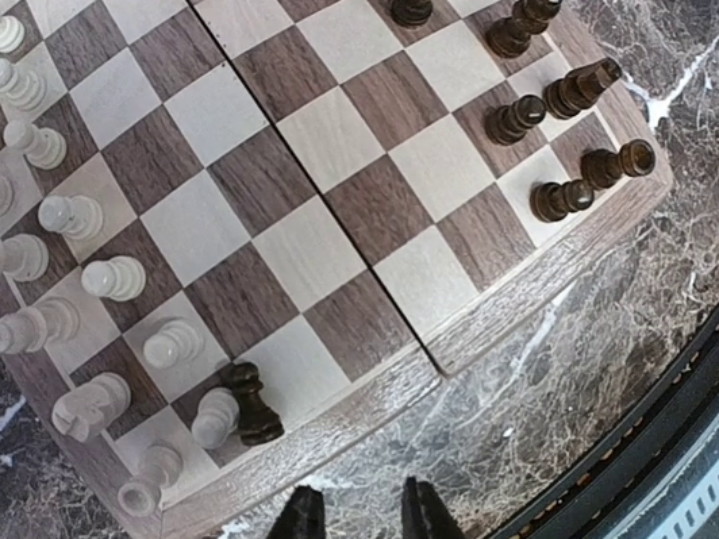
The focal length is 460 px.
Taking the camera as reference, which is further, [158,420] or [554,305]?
[554,305]

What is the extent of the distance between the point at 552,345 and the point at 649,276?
0.067 m

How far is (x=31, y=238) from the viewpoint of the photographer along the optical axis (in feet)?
0.458

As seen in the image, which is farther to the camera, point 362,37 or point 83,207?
point 362,37

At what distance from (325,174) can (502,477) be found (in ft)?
0.516

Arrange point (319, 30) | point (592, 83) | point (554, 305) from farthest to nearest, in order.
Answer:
point (554, 305) > point (319, 30) > point (592, 83)

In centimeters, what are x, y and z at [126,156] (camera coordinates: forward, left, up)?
(15.0, 8.4, 4.1)

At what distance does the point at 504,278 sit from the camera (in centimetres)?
16.8

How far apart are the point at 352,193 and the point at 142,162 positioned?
0.077 meters

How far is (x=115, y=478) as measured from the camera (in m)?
0.152

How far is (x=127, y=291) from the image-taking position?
14.3 cm

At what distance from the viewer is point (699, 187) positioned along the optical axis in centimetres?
20.9

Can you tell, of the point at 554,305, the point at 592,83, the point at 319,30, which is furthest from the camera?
the point at 554,305

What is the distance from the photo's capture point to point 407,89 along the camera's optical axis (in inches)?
6.38

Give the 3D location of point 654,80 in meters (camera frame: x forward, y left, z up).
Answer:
(0.205, -0.163, 0.102)

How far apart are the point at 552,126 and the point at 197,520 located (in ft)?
0.690

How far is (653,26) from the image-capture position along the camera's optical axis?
0.205m

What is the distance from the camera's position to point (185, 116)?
0.500 ft

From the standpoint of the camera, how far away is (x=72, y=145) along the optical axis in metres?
0.147

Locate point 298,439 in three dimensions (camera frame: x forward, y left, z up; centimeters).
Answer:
(16.0, 2.2, -6.2)

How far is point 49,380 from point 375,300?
13.0cm

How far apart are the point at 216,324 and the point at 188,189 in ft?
0.158

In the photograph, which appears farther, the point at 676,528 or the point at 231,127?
the point at 676,528
